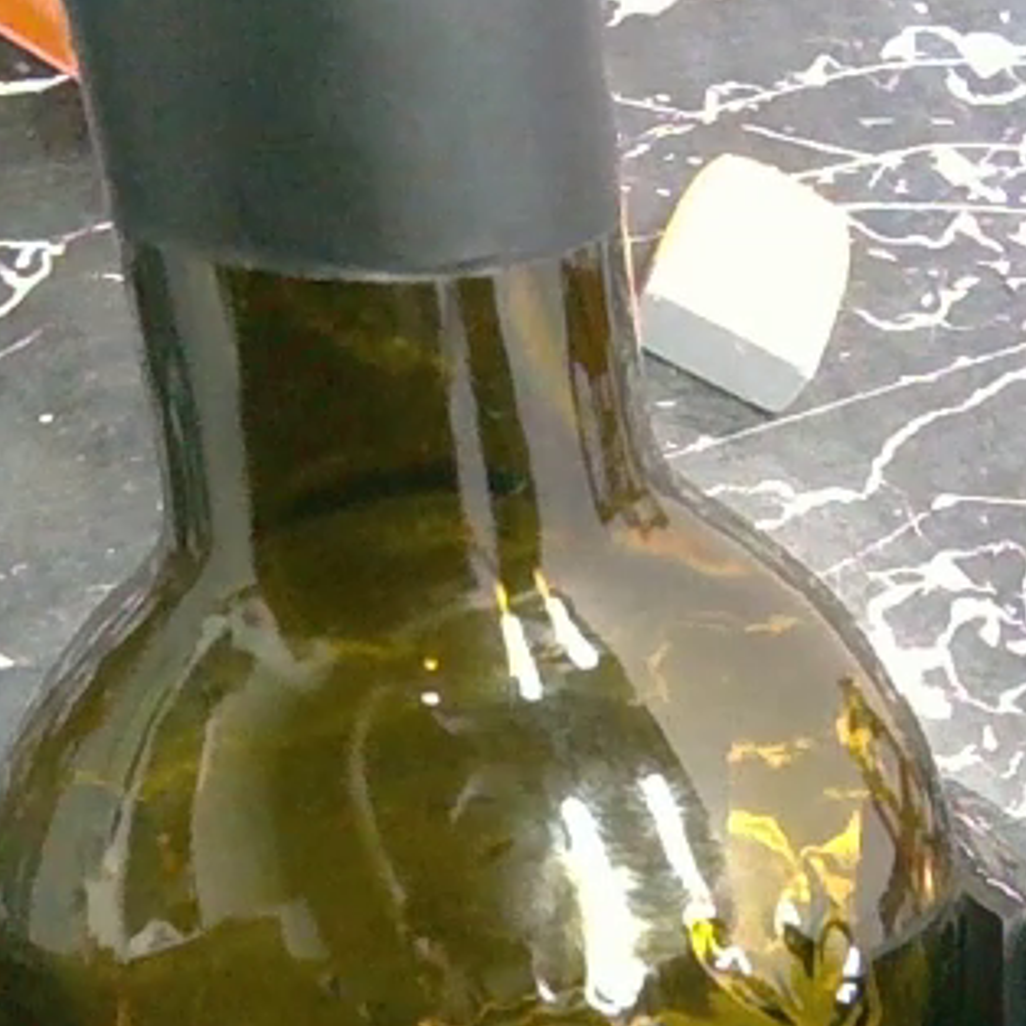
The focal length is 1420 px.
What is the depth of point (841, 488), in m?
0.336
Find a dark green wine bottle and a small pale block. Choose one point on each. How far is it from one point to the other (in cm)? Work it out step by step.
Dark green wine bottle: at (478, 821), depth ~ 8.0 cm
Small pale block: at (746, 276), depth ~ 32.1 cm
Gap across the image ~ 10.1 cm
Depth gap = 32.1 - 8.0 = 24.1 cm
Total distance = sqrt(gap across the image**2 + depth gap**2) = sqrt(10.1**2 + 24.1**2) = 26.1 cm
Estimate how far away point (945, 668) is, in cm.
32.7
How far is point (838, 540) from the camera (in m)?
0.331
